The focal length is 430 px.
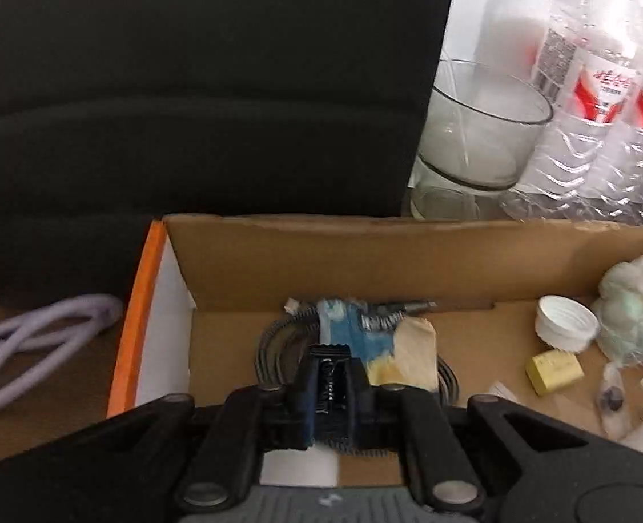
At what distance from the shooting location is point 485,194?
238 millimetres

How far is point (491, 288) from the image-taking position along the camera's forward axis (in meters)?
0.226

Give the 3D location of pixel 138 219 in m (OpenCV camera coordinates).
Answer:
(-0.084, -0.019, 0.183)

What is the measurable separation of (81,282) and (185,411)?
0.154 m

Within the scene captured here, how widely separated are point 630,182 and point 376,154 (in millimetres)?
240

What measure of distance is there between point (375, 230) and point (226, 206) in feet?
0.216

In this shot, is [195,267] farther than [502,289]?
No

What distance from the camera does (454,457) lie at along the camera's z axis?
0.068 m

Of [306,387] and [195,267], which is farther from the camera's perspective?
[195,267]

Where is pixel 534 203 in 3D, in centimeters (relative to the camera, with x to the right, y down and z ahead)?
(15.3, -4.2, 27.9)

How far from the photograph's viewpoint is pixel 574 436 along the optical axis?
0.065 metres

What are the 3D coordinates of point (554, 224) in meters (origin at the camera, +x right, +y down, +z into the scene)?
(0.118, -0.019, 0.193)

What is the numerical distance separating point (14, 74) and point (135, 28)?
0.057 meters

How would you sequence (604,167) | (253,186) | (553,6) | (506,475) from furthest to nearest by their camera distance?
(604,167), (553,6), (253,186), (506,475)

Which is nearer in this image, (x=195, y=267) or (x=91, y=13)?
(x=91, y=13)

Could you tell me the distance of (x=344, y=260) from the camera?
19.8 centimetres

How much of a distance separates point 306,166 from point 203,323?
9.9 centimetres

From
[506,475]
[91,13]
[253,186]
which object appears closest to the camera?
[506,475]

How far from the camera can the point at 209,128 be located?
0.507ft

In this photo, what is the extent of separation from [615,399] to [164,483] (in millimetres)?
234

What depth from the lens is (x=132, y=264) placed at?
0.660ft

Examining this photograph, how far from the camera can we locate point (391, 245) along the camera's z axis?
0.631 ft

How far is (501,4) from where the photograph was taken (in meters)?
0.214
